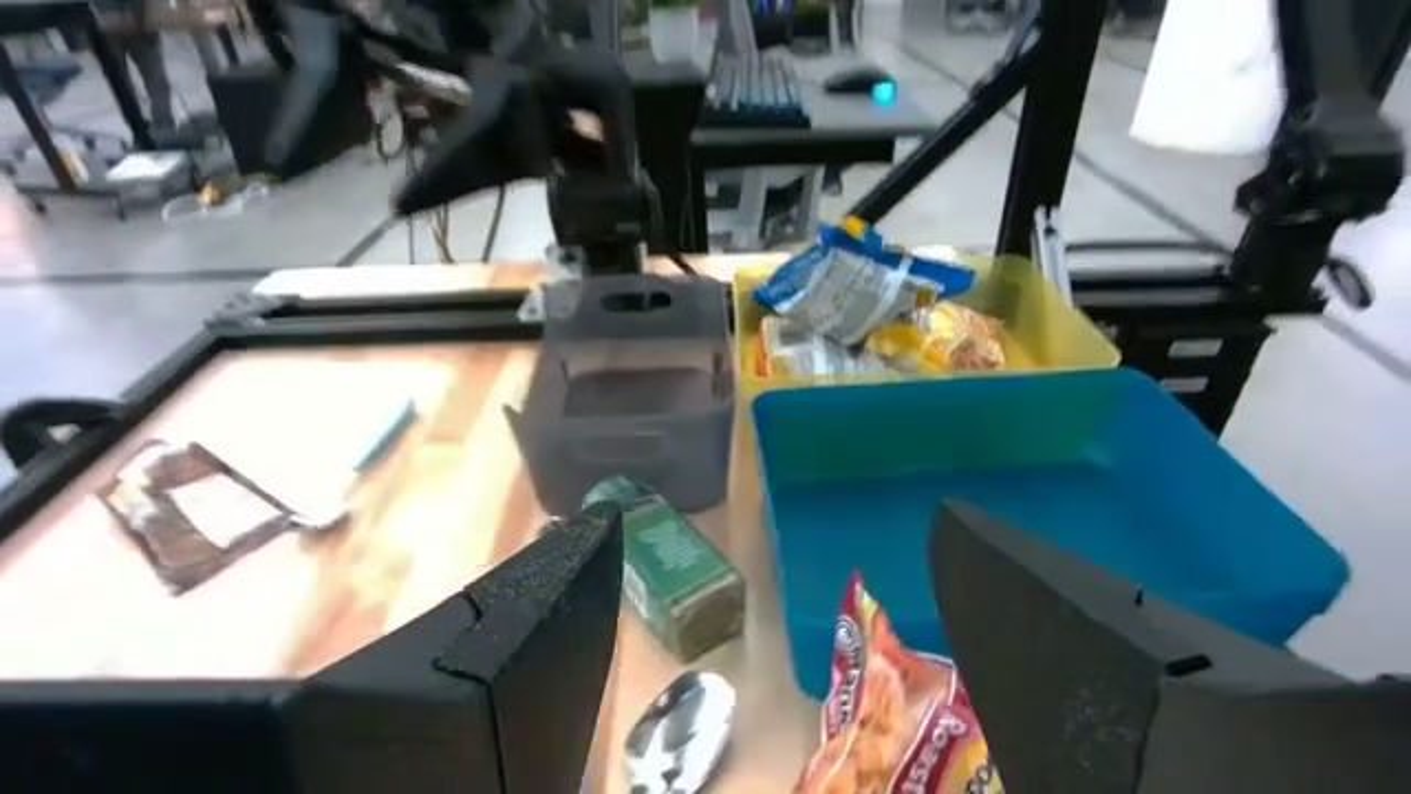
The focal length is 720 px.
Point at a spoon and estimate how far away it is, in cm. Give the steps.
Position in the image: (677, 737)
Endpoints: (629, 732), (728, 732)
Size in pixels = 728 - 629 = 99 px
Real size ≈ 4.5 cm
Distance from the camera = focal length × real size / size in pixels = 720 × 4.5 / 99 = 32.7 cm
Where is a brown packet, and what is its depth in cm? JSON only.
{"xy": [199, 517], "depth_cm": 45.0}
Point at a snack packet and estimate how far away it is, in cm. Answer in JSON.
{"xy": [949, 340], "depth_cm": 52.0}
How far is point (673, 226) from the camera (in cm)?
113.4
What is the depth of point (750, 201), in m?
1.802
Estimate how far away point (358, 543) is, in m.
0.441
